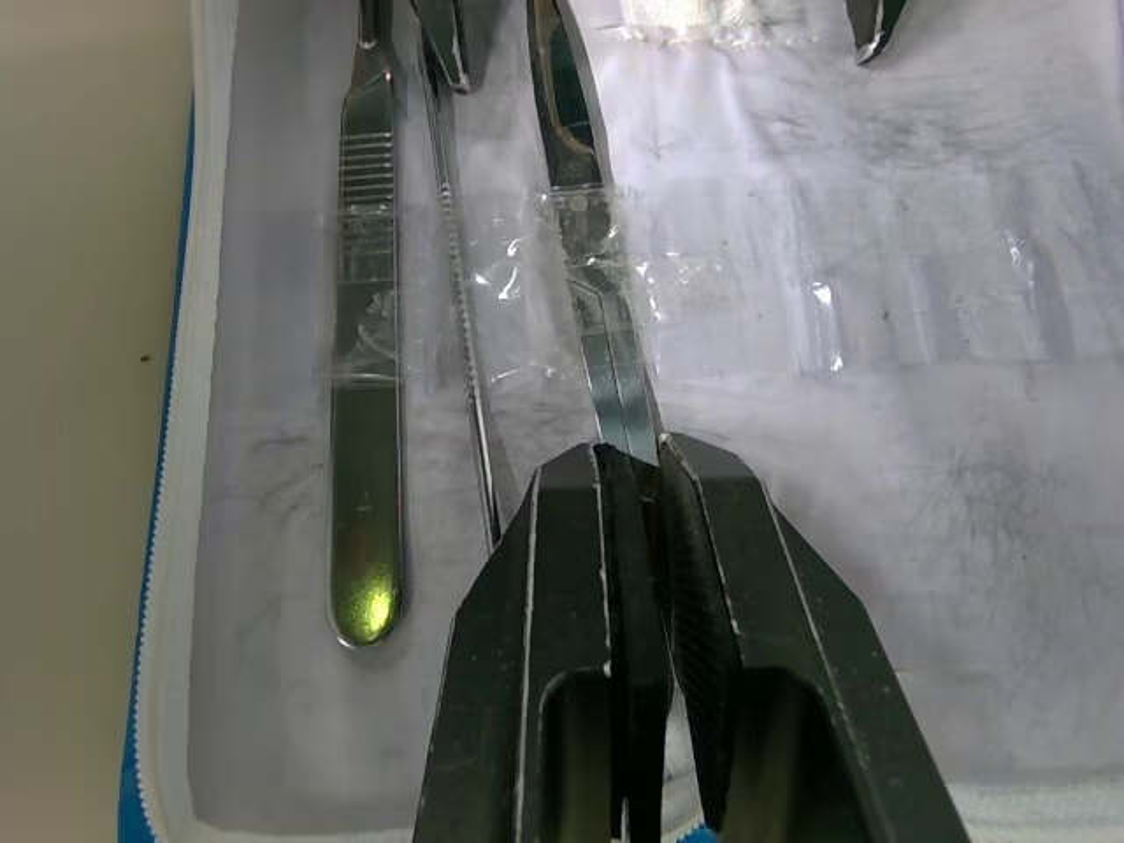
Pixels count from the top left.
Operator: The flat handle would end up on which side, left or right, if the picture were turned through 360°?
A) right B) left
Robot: B) left
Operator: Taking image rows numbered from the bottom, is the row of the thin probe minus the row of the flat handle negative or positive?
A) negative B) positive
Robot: B) positive
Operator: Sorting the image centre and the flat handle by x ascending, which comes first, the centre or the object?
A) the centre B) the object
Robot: B) the object
